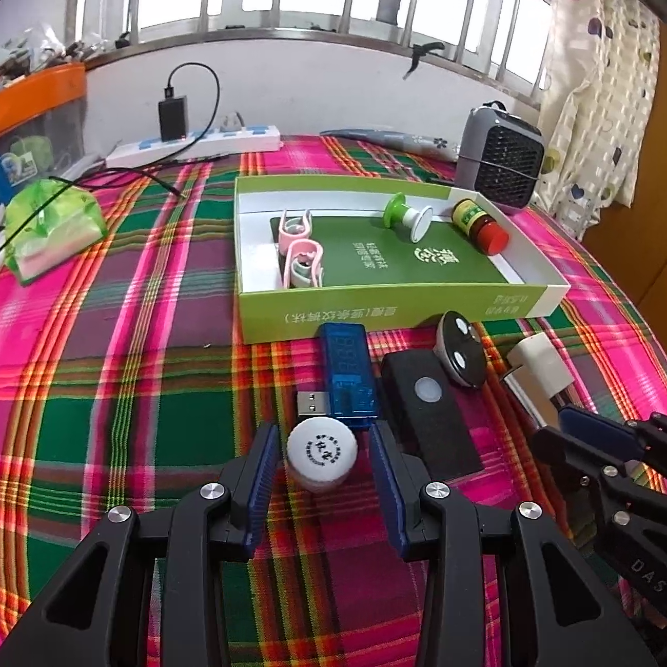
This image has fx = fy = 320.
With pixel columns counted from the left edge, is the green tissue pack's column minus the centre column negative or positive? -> negative
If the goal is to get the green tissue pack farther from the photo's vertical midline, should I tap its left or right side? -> right
